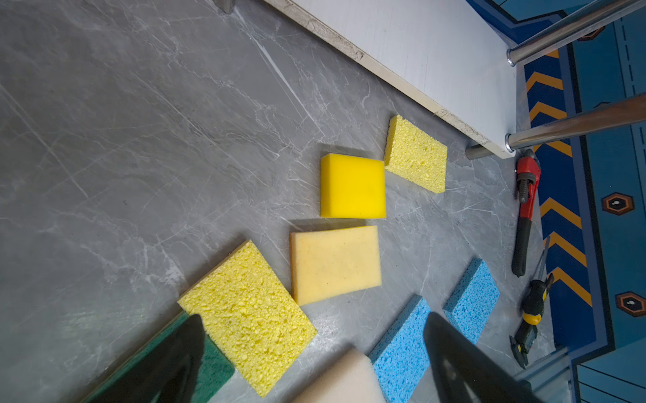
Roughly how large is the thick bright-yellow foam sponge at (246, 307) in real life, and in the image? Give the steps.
True size: about 11.9 cm
Edge pixels: (213, 269), (293, 361)
Size in pixels = sqrt((293 - 213)^2 + (361 - 269)^2) = 122 px
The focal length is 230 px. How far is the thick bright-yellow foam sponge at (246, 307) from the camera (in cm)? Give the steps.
Depth = focal length * true size / size in pixels = 230 * 11.9 / 122 = 22.4 cm
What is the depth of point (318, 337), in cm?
25.8
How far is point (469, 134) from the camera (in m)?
0.344
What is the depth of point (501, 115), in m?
0.372
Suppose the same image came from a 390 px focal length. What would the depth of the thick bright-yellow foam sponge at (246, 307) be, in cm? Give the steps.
Depth = focal length * true size / size in pixels = 390 * 11.9 / 122 = 38.0 cm
